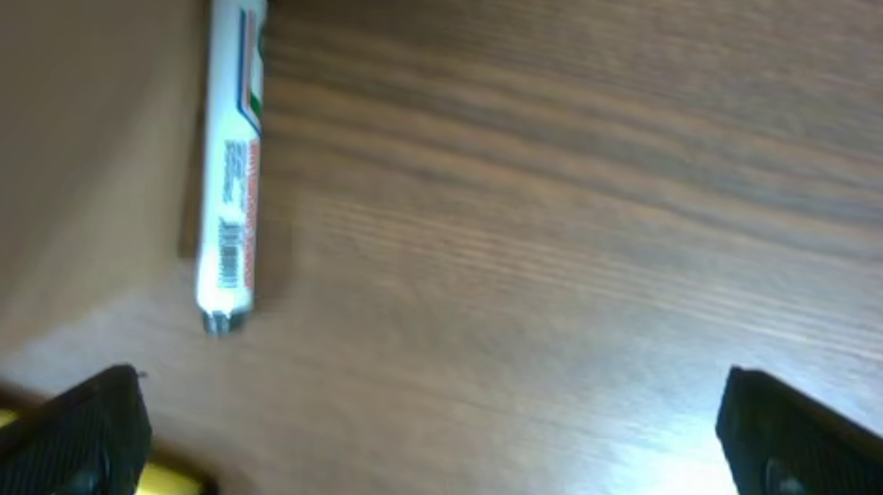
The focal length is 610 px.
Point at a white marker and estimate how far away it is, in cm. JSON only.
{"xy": [234, 119], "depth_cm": 17.7}
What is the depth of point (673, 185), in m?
0.179
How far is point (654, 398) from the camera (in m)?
0.189
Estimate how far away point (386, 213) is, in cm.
19.0
